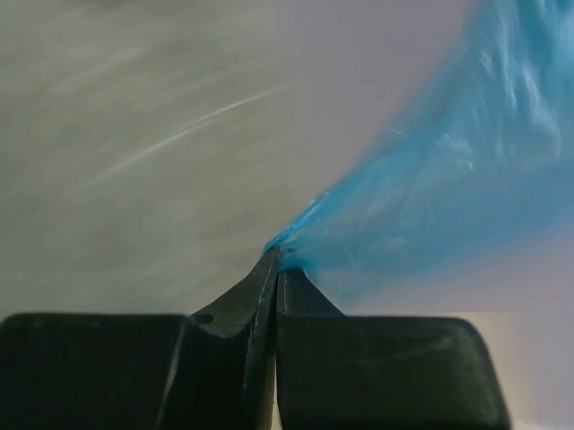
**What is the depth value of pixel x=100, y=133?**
Depth: 35.4 cm.

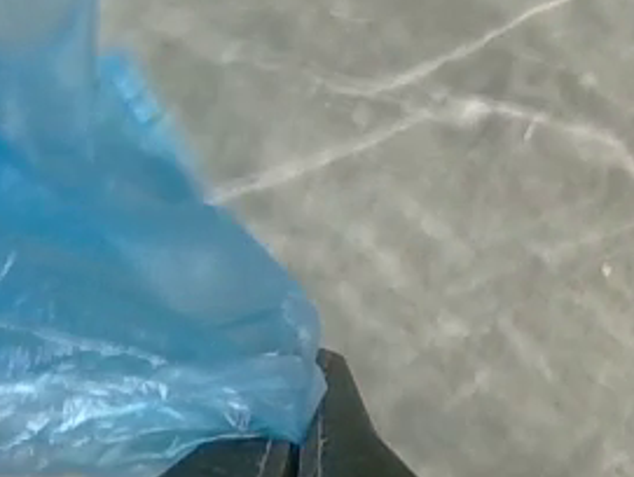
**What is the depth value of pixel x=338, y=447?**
Depth: 10.3 cm.

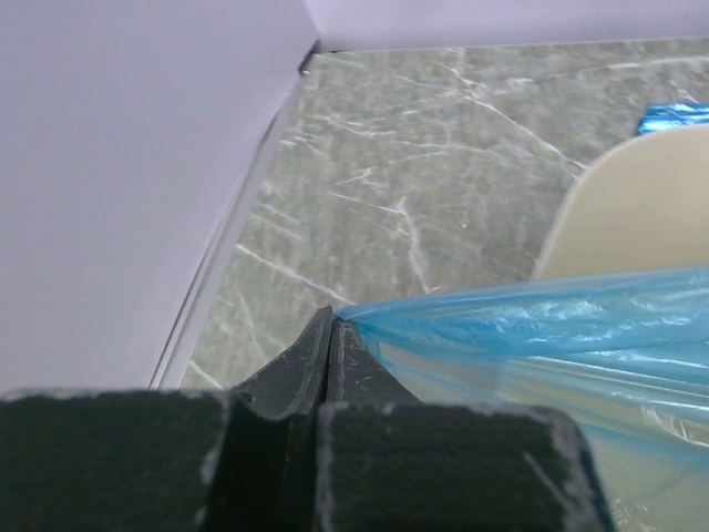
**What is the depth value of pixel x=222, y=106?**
Depth: 52.9 cm.

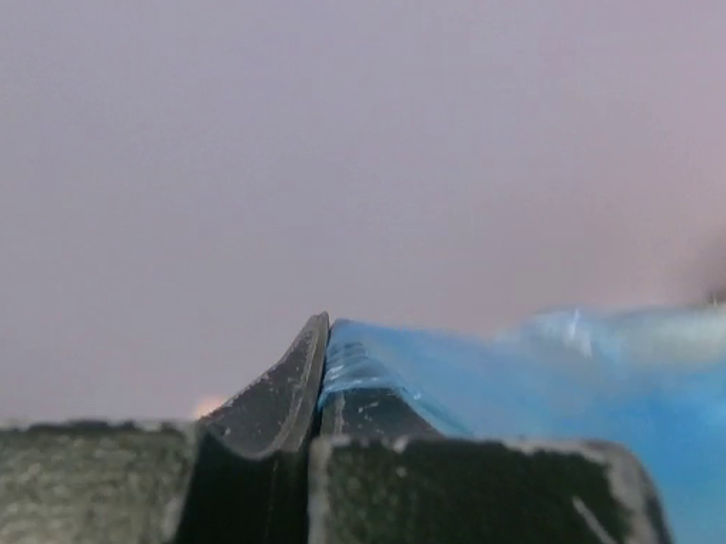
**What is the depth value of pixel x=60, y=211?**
Depth: 38.8 cm.

